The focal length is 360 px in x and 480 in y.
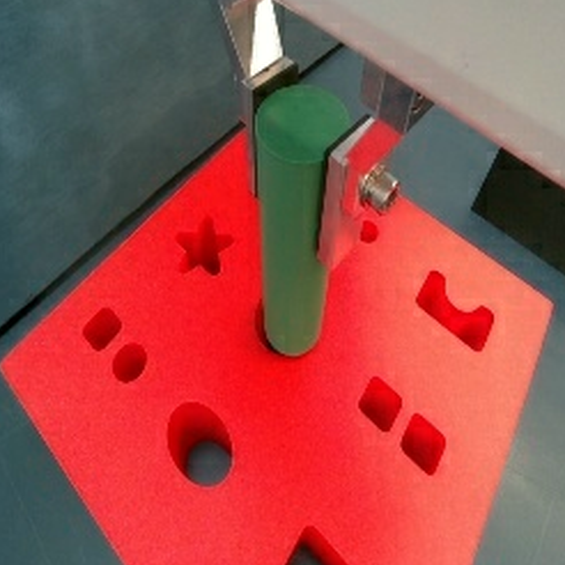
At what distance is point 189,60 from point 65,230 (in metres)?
0.15

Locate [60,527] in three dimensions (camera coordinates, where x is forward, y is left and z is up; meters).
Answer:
(0.202, 0.127, -0.105)

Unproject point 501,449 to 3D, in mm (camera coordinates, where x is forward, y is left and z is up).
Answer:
(179, -110, -62)

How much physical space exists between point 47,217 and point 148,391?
0.15m

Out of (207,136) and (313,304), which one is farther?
(207,136)

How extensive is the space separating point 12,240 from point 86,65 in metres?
0.11

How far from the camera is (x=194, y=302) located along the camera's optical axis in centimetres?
21.2

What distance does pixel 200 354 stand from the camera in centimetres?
19.7

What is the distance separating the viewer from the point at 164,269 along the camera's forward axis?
0.728 ft

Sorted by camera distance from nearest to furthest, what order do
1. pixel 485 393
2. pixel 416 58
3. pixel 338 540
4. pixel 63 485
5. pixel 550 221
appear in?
pixel 416 58, pixel 338 540, pixel 485 393, pixel 63 485, pixel 550 221

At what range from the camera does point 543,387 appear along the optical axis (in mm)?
249

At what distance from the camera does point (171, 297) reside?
0.21m

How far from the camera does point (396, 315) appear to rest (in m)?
0.21

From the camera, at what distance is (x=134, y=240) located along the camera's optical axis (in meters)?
0.23

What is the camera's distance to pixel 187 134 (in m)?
0.32

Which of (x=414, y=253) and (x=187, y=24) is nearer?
(x=414, y=253)

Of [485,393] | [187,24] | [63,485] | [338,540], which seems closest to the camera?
[338,540]

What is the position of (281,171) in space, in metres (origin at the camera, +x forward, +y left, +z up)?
(0.119, 0.000, 0.028)

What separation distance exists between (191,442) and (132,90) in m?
0.22

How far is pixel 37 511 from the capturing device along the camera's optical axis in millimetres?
205

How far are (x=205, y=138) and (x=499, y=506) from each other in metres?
0.31

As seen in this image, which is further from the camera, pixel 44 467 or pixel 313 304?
pixel 44 467

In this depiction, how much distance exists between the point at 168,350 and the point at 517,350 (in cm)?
19.7
